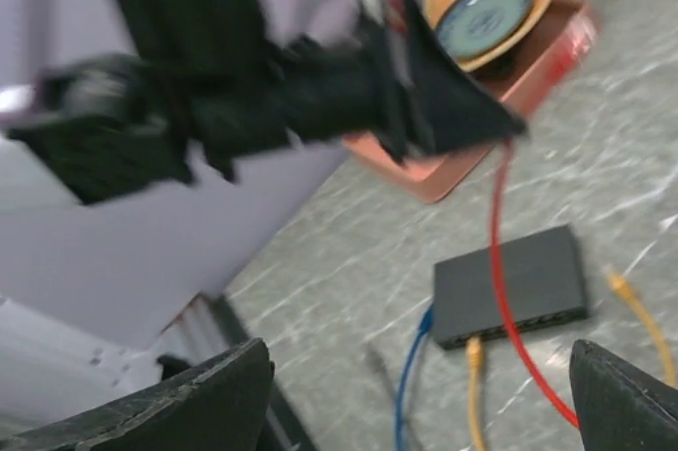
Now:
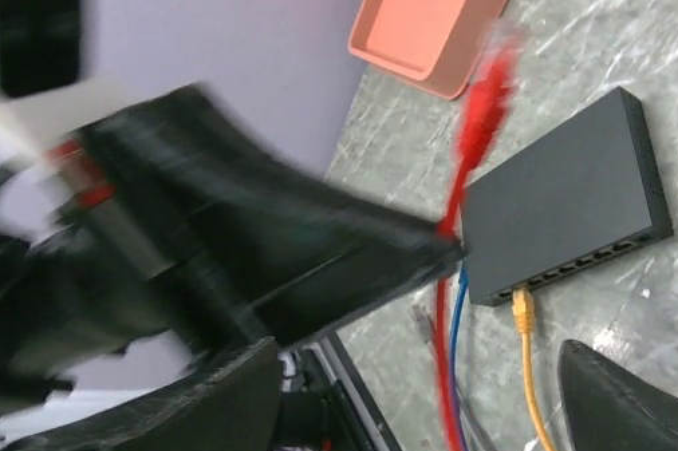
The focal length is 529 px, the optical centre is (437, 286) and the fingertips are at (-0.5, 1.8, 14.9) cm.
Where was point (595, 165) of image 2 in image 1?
[547, 265]
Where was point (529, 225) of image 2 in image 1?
[492, 294]
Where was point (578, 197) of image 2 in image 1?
[531, 282]
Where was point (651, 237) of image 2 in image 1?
[577, 316]
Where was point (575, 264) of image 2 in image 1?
[522, 325]
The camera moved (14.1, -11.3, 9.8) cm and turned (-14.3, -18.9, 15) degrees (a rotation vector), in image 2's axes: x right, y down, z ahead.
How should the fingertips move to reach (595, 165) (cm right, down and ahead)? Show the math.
Match in image 1: (547, 265)
Lens distortion: small
Without the rotation = (547, 265) rotated by (14.3, 18.9, -15) degrees = (730, 56)
Shift in x = 730 - 595 = 135 px
Pixels from centre = 730 - 437 = 293 px
Depth = (focal length * move right - pixels from centre * move ahead) / shift = (529 * 14.1 - 293 * 9.8) / 135 = (7458.9 - 2871.4) / 135 = 4587.5 / 135 = 34.0 cm
Right of the camera = (x - centre x) * depth / focal length = (595 - 437) * 34.0 / 529 = 10.2 cm
Down from the camera = (y - centre y) * depth / focal length = (165 - 286) * 34.0 / 529 = -7.8 cm
From the fingertips = (right, down, depth) - fingertips = (10.2, -7.8, 34.0) - (-0.5, 1.8, 14.9) = (10.7, -9.6, 19.1) cm
Would closing now pinch that exact spot? no
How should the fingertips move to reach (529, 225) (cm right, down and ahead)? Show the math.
Match in image 1: (492, 294)
Lens distortion: small
Without the rotation = (492, 294) rotated by (14.3, 18.9, -15) degrees = (667, 112)
Shift in x = 667 - 529 = 138 px
Pixels from centre = 667 - 437 = 230 px
Depth = (focal length * move right - pixels from centre * move ahead) / shift = (529 * 14.1 - 230 * 9.8) / 138 = (7458.9 - 2254) / 138 = 5204.9 / 138 = 37.7 cm
Right of the camera = (x - centre x) * depth / focal length = (529 - 437) * 37.7 / 529 = 6.6 cm
Down from the camera = (y - centre y) * depth / focal length = (225 - 286) * 37.7 / 529 = -4.3 cm
From the fingertips = (right, down, depth) - fingertips = (6.6, -4.3, 37.7) - (-0.5, 1.8, 14.9) = (7.1, -6.1, 22.8) cm
Would closing now pinch that exact spot? no
